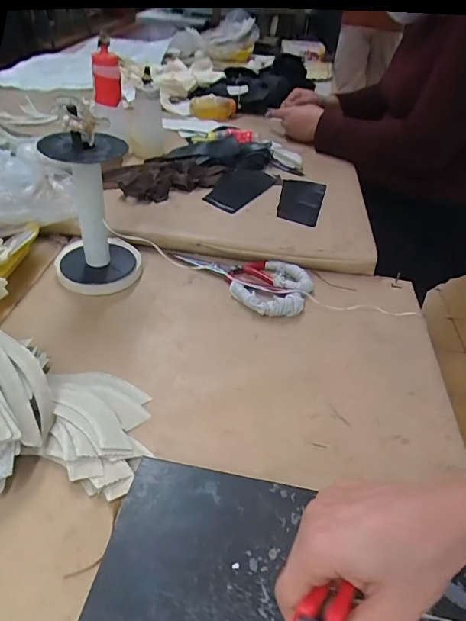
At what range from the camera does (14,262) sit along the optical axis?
54.4 centimetres

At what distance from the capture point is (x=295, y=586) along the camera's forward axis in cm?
23.7

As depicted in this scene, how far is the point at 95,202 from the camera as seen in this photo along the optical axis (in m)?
0.532

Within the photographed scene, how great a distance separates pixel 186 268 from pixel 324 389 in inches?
10.63

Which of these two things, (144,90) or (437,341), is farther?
(437,341)

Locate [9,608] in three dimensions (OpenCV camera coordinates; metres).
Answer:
(-0.158, 0.211, 0.305)

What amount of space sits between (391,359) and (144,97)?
0.623 metres

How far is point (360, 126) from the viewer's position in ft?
2.890

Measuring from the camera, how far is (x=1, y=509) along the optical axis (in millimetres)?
352

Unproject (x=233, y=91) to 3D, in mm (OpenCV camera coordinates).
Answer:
(1, -580, 1142)

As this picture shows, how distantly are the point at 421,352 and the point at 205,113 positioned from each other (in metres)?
0.815

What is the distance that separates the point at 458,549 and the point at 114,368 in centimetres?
35.6

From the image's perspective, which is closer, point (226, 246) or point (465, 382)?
point (226, 246)

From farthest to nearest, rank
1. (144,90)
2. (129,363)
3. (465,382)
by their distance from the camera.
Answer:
(465,382) → (144,90) → (129,363)

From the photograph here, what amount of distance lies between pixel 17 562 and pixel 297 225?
54.5 centimetres

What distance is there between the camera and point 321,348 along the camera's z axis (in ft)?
1.716

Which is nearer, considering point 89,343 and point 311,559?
point 311,559

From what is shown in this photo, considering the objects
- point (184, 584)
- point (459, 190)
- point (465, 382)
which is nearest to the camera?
point (184, 584)

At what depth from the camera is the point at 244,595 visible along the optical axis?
300 millimetres

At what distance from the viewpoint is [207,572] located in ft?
1.015

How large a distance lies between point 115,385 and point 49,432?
0.078m

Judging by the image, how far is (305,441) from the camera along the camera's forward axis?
41.8 centimetres

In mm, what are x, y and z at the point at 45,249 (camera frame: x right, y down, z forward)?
(-279, -91, 641)
